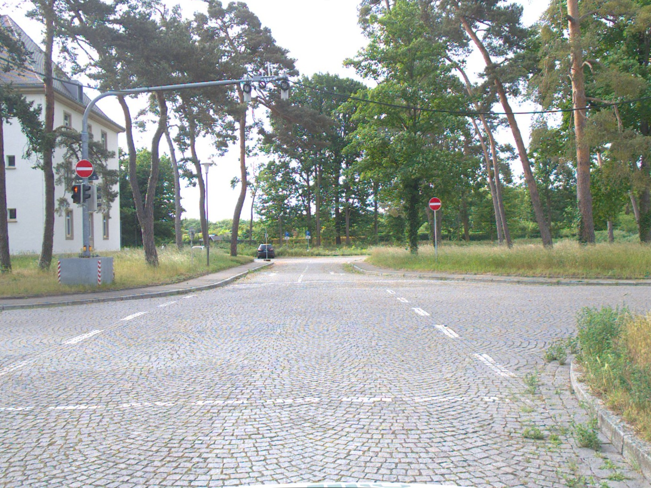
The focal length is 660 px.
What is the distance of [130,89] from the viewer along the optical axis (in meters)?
23.5

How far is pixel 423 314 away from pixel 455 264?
16.8m

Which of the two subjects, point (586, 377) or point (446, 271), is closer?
point (586, 377)

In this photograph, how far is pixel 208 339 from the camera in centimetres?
1064

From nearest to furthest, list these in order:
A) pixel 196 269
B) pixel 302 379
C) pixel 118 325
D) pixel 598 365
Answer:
pixel 598 365 → pixel 302 379 → pixel 118 325 → pixel 196 269

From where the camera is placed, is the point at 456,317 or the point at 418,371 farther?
the point at 456,317

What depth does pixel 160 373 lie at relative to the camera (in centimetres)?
781

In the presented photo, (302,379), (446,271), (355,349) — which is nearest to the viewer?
(302,379)

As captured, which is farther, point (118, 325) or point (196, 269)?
point (196, 269)

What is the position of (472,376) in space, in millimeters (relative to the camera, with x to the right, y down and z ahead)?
(1650, 1419, 7368)

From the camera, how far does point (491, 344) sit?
9.59m

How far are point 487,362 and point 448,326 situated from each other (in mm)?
3454

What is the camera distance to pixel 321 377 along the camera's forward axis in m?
7.31

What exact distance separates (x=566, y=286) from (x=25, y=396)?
17.8 meters

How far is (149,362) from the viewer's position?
8.56 meters

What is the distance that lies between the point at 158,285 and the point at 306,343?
51.3ft

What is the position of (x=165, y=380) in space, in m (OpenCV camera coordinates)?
(-1.82, 1.48, 7.48)

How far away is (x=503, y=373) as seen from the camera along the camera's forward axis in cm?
745

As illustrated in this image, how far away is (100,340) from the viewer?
10713 mm

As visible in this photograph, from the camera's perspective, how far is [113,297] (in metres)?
20.3

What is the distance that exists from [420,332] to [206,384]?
470 cm

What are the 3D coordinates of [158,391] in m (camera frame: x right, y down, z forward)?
(-1.80, 1.51, 7.09)

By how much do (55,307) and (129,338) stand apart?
8030 millimetres
